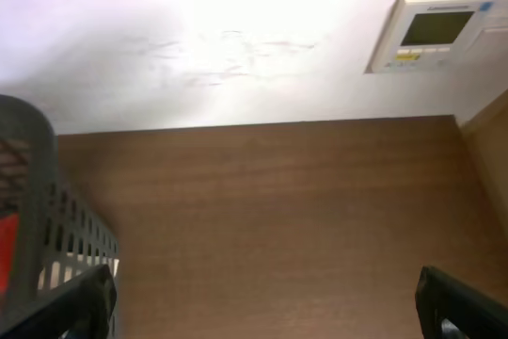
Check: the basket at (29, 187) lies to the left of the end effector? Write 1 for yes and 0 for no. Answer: 1
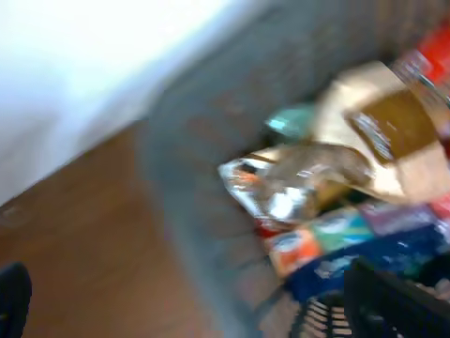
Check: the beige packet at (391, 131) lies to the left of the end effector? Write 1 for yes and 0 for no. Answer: 0
